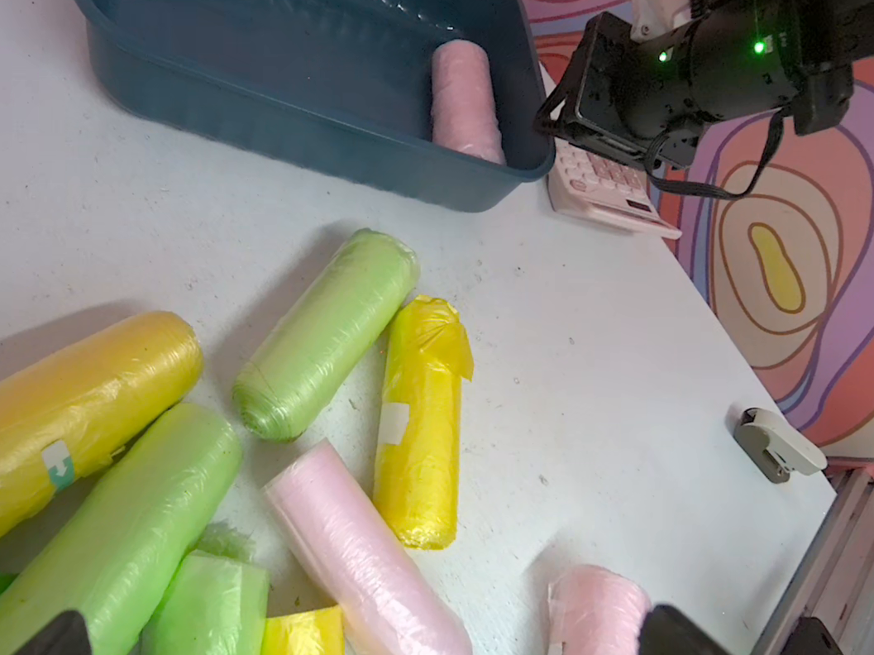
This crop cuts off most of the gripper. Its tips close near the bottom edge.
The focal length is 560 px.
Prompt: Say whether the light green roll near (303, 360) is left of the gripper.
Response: yes

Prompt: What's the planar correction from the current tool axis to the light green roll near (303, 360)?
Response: Move the gripper 3.0 centimetres left and 6.4 centimetres down.

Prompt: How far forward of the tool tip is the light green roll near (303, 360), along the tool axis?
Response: 20.2 centimetres or so.

